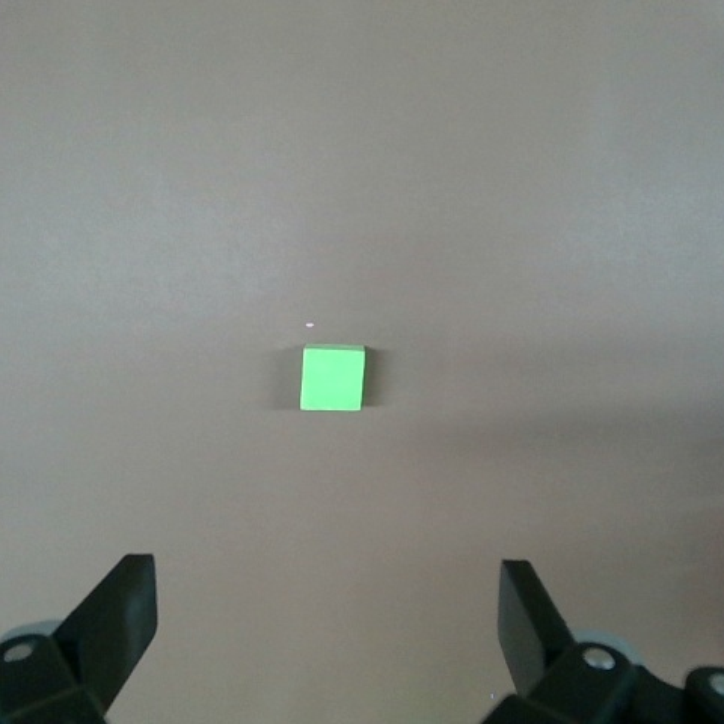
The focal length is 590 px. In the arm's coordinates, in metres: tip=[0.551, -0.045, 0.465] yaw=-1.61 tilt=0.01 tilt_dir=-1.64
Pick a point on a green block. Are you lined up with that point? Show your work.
Green block: at (332, 385)
Where the gripper would land: (350, 395)
Error right in the picture ≈ -0.016 m
Error up in the picture ≈ 0.010 m
Picture right, in the arm's axes = (cos(yaw), sin(yaw)) = (cos(-1.61), sin(-1.61)) = (-0.039, -0.999)
Picture up, in the arm's axes = (-sin(yaw), cos(yaw)) = (0.999, -0.039)
Move = error right × picture right + error up × picture up = -0.016 × (-0.039, -0.999) + 0.010 × (0.999, -0.039) = (0.011, 0.016) m
Goal = tip + move = (0.551, -0.045) + (0.011, 0.016) = (0.562, -0.029) m
Distance to move = √(0.011² + 0.016²) = 0.019 m
Lined up (within 0.02 m)? 0.019 < 0.02, so yes
